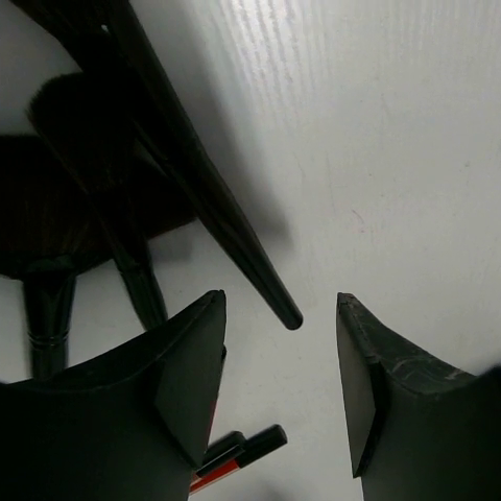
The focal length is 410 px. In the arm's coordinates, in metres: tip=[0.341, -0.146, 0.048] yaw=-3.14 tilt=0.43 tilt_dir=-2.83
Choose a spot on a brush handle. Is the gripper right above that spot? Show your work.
Brush handle: pixel (213, 204)
Going straight down, the gripper lands at: (258, 259)
Error right in the picture ≈ -0.014 m
Error up in the picture ≈ 0.032 m
Picture right, in the arm's axes = (cos(yaw), sin(yaw)) = (cos(-3.14), sin(-3.14)) = (-1.000, -0.002)
Picture up, in the arm's axes = (-sin(yaw), cos(yaw)) = (0.002, -1.000)
Move = error right × picture right + error up × picture up = -0.014 × (-1.000, -0.002) + 0.032 × (0.002, -1.000) = (0.014, -0.032) m
Target = tip + move = (0.341, -0.146) + (0.014, -0.032) = (0.355, -0.178) m
Length of the move = √(0.014² + (-0.032)²) = 0.035 m
Lined up (within 0.02 m)? 0.035 ≥ 0.02, so no
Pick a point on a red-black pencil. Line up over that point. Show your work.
Red-black pencil: pixel (236, 462)
Going straight down, the gripper lands at: (258, 259)
Error right in the picture ≈ -0.030 m
Error up in the picture ≈ -0.194 m
Picture right, in the arm's axes = (cos(yaw), sin(yaw)) = (cos(-3.14), sin(-3.14)) = (-1.000, -0.002)
Picture up, in the arm's axes = (-sin(yaw), cos(yaw)) = (0.002, -1.000)
Move = error right × picture right + error up × picture up = -0.030 × (-1.000, -0.002) + (-0.194) × (0.002, -1.000) = (0.030, 0.194) m
Target = tip + move = (0.341, -0.146) + (0.030, 0.194) = (0.371, 0.048) m
Length of the move = √(0.030² + 0.194²) = 0.196 m
Lined up already (within 0.02 m)? 0.196 ≥ 0.02, so no
